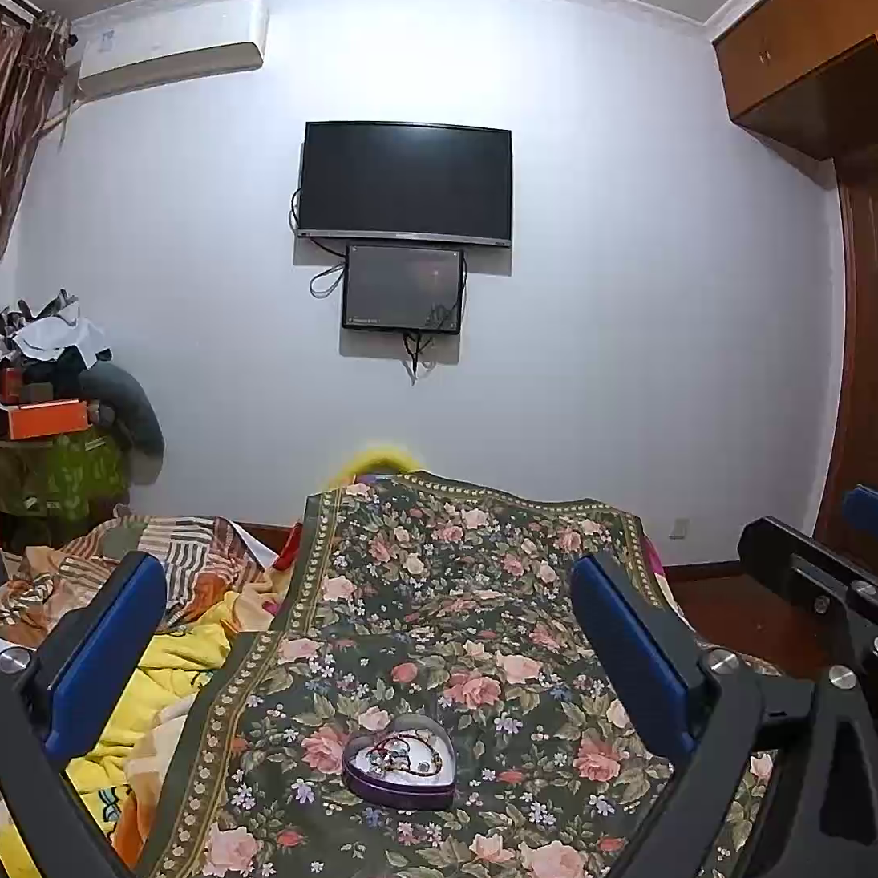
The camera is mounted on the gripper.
Any idea how wide the smaller screen at (402,289) is? [m] Digits only. 0.395
The dark television at (405,180) is how far from the air conditioner at (171,48)? [m] Digits only. 1.127
Which is nearer to us in this shot, the dark television at (405,180) or the yellow blanket at (184,661)? yellow blanket
Pick the nearer of the heart-shaped purple tin at (398,779) and the smaller screen at (402,289). heart-shaped purple tin
How far apart, point to point, are the yellow blanket at (184,661) and the floral cloth at (448,621)? [m] Digits only. 0.360
